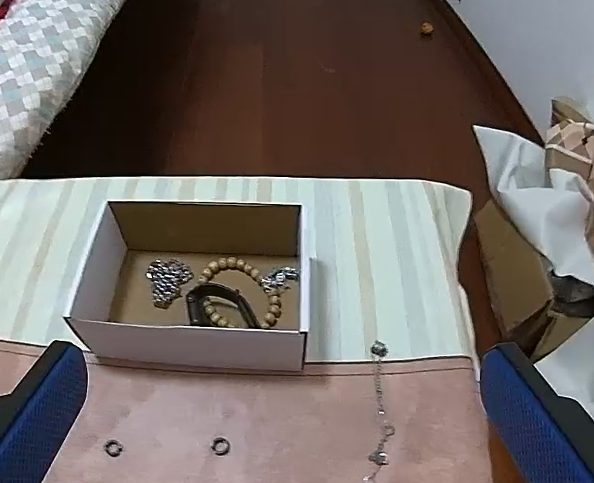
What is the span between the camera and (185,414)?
353 mm

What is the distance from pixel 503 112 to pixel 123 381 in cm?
134.7

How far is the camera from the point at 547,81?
42.32 inches

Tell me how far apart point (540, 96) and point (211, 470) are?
3.974 ft

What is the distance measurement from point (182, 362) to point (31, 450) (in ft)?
0.991

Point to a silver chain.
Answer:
(167, 280)

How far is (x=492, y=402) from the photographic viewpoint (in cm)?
10.3

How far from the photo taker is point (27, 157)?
0.612 m

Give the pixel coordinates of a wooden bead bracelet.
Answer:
(246, 270)

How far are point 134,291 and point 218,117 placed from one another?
961mm

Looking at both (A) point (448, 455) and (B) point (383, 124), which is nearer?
(A) point (448, 455)

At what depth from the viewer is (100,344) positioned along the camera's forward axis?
1.160 ft

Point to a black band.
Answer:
(209, 307)

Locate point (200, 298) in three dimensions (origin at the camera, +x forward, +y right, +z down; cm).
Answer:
(39.1, -8.0, 4.8)

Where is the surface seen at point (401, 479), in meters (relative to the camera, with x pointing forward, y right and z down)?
(0.323, 0.079, 0.181)

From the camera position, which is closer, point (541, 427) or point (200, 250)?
point (541, 427)

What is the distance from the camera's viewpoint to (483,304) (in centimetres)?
92.7

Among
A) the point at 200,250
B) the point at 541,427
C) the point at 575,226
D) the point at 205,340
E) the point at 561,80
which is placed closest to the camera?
the point at 541,427

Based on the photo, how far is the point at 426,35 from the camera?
1633 mm

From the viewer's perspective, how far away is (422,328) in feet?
1.324
